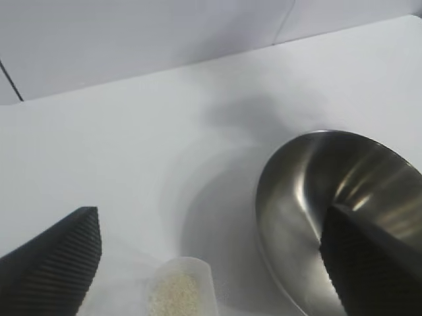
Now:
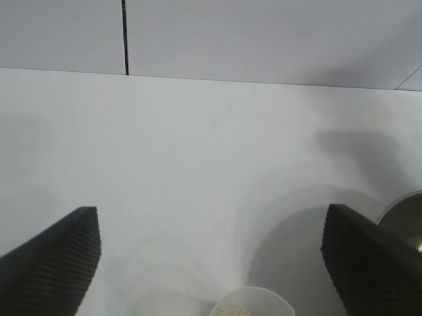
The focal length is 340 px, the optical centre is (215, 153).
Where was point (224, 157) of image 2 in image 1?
[134, 152]
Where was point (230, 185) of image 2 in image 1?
[146, 176]
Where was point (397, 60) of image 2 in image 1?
[263, 20]
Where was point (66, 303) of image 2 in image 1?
on the gripper
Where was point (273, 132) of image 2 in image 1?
[173, 115]
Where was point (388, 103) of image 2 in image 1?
[267, 57]
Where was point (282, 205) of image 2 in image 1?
[195, 178]
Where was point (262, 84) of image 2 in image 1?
[152, 71]
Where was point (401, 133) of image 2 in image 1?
[283, 82]
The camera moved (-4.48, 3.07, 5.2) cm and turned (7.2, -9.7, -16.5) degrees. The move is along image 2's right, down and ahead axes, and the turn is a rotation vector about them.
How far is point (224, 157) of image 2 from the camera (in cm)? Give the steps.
Match in image 1: (134, 152)
Lens distortion: small
Without the rotation = (134, 152) rotated by (-7.2, 9.7, 16.5) degrees = (190, 180)
Disparity in x = 190 - 224 = -34 px
Pixels from centre = 190 - 215 = -25 px
Depth = (focal length * move right - pixels from centre * move ahead) / disparity = (340 * (-4.48) - (-25) * 5.2) / (-34) = (-1523.2 - (-130)) / (-34) = -1393.2 / (-34) = 41.0 cm
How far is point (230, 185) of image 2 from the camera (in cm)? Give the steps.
Match in image 1: (146, 176)
Lens distortion: small
Without the rotation = (146, 176) rotated by (-7.2, 9.7, 16.5) degrees = (194, 206)
Disparity in x = 194 - 230 = -36 px
Pixels from centre = 194 - 215 = -21 px
Depth = (focal length * move right - pixels from centre * move ahead) / disparity = (340 * (-4.48) - (-21) * 5.2) / (-36) = (-1523.2 - (-109.2)) / (-36) = -1414 / (-36) = 39.3 cm
